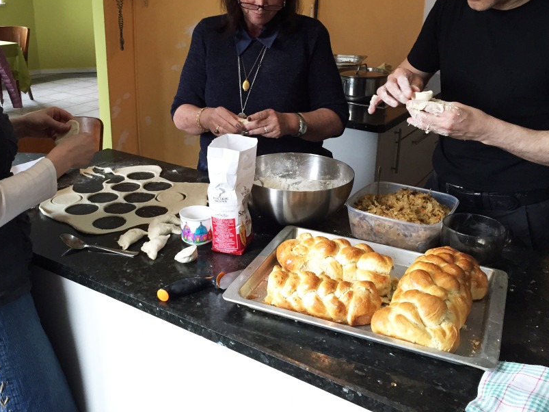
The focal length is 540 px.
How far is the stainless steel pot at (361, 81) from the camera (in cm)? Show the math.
Opposite edges: (339, 72), (389, 72)
Actual size ≈ 26.2 cm
Size in the image = 389 − 339 = 50 px
Depth = focal length × actual size ÷ size in the image = 540 × 26.2 ÷ 50 = 283.0 cm
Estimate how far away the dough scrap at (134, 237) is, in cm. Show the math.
Opposite edges: (120, 247), (144, 230)
Actual size ≈ 7.3 cm
Size in the image = √((144 − 120)² + (247 − 230)²) = 29 px
Depth = focal length × actual size ÷ size in the image = 540 × 7.3 ÷ 29 = 135.9 cm
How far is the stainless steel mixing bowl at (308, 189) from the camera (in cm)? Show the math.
Opposite edges: (252, 188), (352, 187)
Actual size ≈ 26.4 cm
Size in the image = √((352 − 252)² + (188 − 187)²) = 100 px
Depth = focal length × actual size ÷ size in the image = 540 × 26.4 ÷ 100 = 142.6 cm
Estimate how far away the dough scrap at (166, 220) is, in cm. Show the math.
Opposite edges: (151, 221), (180, 222)
Actual size ≈ 7.8 cm
Size in the image = √((180 − 151)² + (222 − 221)²) = 29 px
Depth = focal length × actual size ÷ size in the image = 540 × 7.8 ÷ 29 = 145.2 cm
